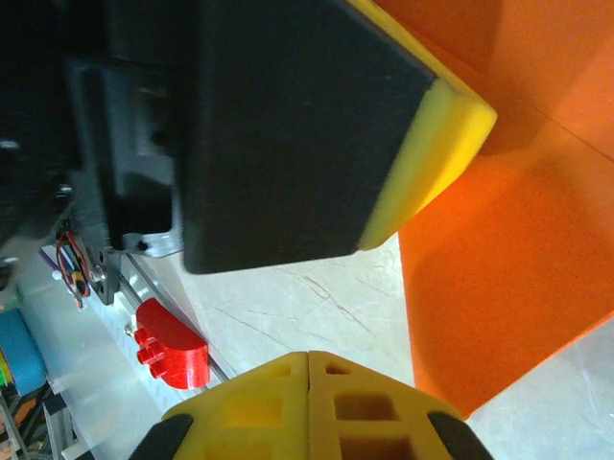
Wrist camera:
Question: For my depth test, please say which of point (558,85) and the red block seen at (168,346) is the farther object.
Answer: I'd go with the red block seen at (168,346).

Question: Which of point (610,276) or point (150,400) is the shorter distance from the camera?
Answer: Point (610,276), I think.

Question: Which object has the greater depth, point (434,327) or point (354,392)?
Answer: point (434,327)

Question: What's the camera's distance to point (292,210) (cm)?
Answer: About 6.5 cm.

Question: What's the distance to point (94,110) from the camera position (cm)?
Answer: That's 5.7 cm.

